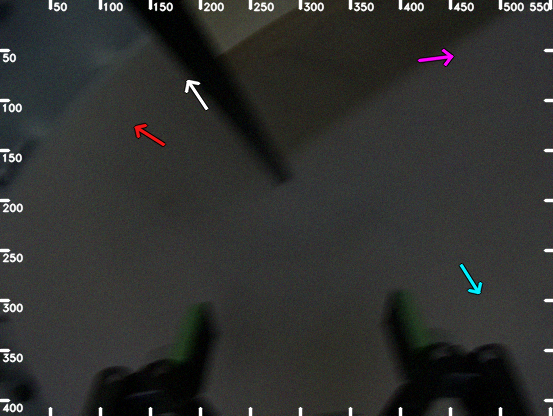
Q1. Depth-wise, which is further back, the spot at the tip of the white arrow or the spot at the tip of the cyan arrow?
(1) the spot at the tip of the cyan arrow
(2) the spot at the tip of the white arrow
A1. 2

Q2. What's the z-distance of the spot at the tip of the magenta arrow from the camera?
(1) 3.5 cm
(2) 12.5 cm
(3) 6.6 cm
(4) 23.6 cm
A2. 4

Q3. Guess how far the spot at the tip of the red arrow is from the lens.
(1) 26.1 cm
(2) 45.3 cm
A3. 1

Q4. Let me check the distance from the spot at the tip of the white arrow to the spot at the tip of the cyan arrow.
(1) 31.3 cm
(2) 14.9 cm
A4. 1

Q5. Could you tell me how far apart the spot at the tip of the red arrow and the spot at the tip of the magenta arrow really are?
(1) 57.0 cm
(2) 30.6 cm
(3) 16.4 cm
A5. 2

